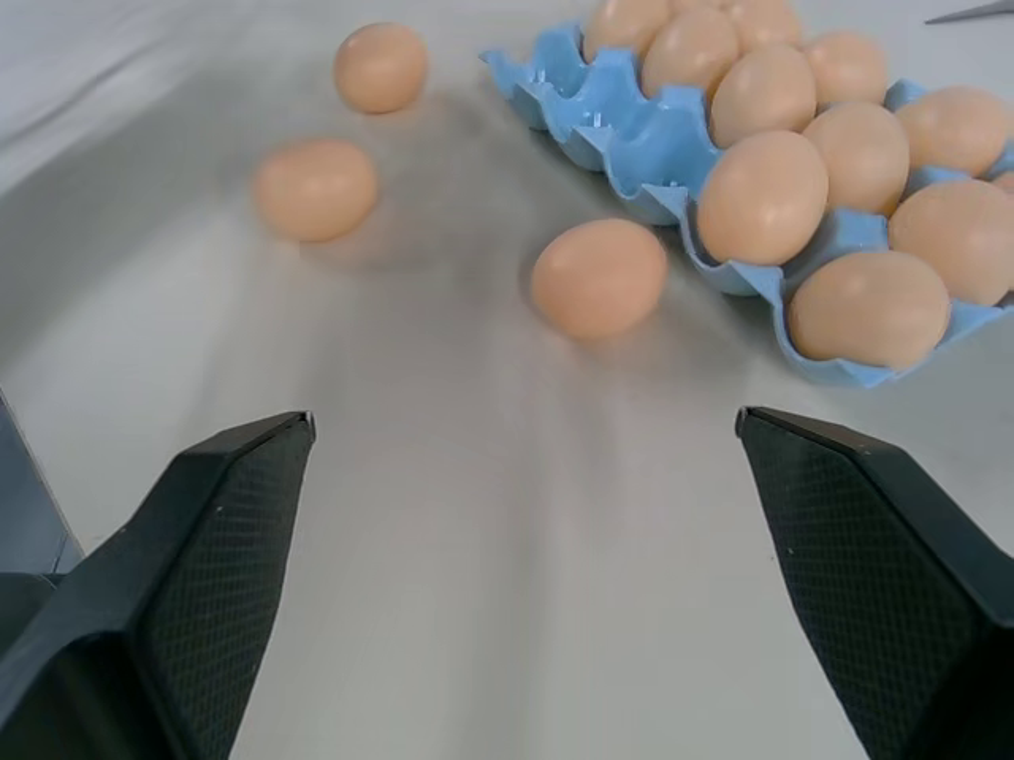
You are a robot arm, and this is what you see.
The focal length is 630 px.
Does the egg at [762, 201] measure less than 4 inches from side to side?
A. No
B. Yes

B. Yes

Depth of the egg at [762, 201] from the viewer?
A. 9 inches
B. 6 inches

A. 9 inches

